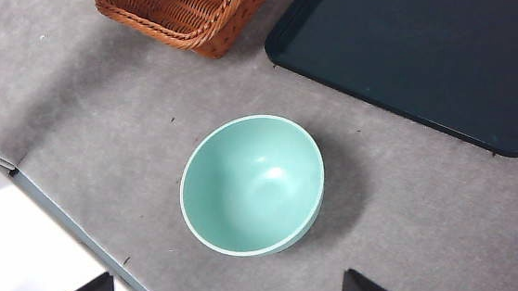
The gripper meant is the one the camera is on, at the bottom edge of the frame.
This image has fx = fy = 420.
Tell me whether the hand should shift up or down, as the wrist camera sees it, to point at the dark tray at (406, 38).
Up
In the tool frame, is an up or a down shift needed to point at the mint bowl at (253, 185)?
Down
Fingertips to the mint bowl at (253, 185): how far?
25.5 cm
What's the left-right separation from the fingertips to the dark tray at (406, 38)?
Right 16.1 cm
